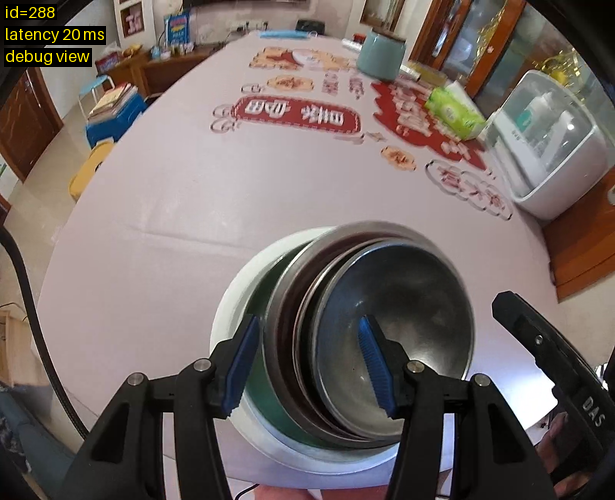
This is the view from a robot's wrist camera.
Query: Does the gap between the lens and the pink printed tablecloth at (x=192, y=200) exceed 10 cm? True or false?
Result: true
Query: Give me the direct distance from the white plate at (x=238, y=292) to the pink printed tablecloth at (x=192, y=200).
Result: 13.0 cm
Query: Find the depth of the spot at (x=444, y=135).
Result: 38.2 cm
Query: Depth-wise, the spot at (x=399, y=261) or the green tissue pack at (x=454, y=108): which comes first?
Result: the spot at (x=399, y=261)
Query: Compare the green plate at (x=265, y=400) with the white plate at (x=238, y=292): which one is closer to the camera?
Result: the green plate
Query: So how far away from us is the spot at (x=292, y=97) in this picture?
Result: 34.9 cm
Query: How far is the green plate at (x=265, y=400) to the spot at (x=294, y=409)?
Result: 4.3 cm
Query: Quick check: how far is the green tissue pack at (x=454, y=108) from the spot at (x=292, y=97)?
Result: 35.4 cm
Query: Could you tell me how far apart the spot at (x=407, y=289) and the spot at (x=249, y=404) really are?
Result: 14.0 cm
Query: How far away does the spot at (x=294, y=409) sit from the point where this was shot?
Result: 11.0 cm
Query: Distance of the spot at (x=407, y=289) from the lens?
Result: 13.6 cm
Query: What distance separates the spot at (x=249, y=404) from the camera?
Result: 15.1 cm
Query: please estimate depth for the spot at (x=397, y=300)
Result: 13.7 cm
